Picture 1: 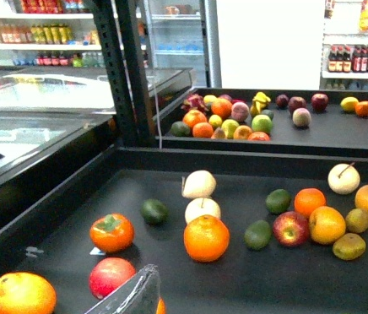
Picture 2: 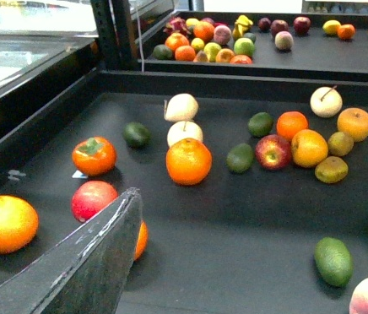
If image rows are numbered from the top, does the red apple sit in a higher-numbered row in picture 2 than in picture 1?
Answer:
no
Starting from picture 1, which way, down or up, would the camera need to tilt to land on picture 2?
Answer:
down
